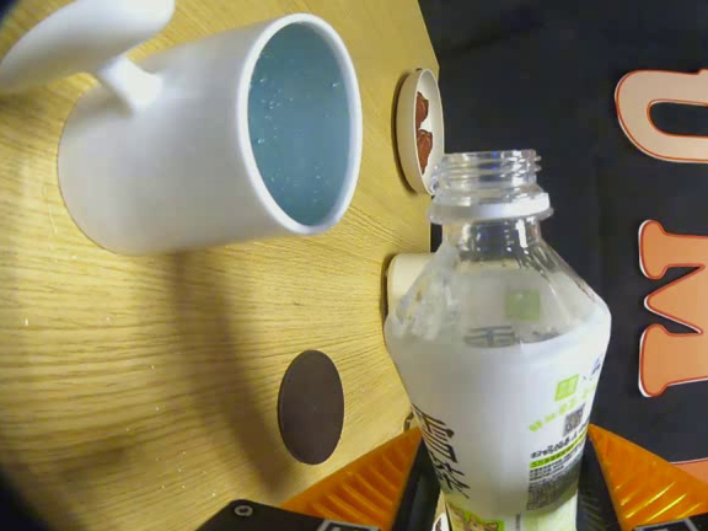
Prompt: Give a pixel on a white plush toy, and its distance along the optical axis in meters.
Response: Not in view

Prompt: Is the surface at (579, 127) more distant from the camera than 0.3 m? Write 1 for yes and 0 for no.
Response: 1

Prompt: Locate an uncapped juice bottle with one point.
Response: (500, 357)

